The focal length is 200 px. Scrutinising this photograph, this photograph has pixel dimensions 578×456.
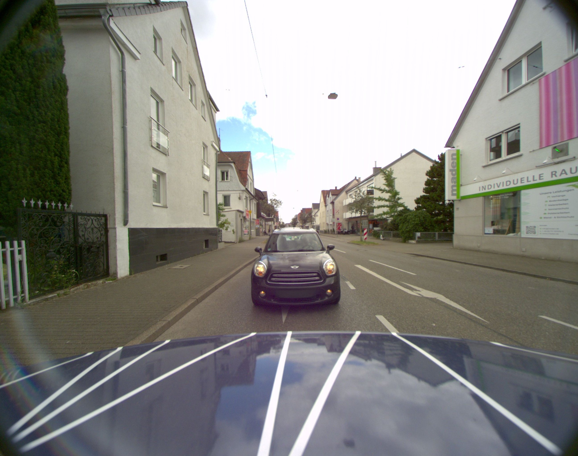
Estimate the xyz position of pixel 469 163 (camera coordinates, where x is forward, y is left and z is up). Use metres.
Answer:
(11.94, -10.56, 3.91)

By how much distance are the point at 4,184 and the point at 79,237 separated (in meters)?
1.80

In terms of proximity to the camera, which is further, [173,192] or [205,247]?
[205,247]

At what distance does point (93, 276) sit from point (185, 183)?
5565 mm

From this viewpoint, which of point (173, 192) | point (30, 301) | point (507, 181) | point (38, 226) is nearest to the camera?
point (30, 301)

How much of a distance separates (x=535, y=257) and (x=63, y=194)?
1654 centimetres

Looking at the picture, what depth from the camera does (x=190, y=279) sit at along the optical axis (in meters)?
6.57

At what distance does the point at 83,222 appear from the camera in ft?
16.7

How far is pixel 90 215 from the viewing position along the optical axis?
5662 millimetres

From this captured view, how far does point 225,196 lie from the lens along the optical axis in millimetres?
23642

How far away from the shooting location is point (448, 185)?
12467mm

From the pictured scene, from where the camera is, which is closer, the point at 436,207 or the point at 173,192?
the point at 173,192

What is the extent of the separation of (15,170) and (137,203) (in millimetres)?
2694

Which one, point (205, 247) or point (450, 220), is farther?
point (450, 220)

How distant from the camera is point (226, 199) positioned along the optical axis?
23.5 m

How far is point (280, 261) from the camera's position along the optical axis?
429cm

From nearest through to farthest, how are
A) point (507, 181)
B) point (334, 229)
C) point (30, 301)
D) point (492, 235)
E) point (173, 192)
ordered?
point (30, 301) → point (173, 192) → point (507, 181) → point (492, 235) → point (334, 229)

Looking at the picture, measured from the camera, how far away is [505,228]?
10687mm

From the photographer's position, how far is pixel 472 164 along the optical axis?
38.7ft

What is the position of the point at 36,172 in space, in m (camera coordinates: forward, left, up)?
(4.27, 5.35, 1.21)

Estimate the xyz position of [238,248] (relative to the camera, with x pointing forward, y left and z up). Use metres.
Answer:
(16.19, 4.14, -1.48)

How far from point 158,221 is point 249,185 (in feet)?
69.3

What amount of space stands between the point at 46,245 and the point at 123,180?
2.47m
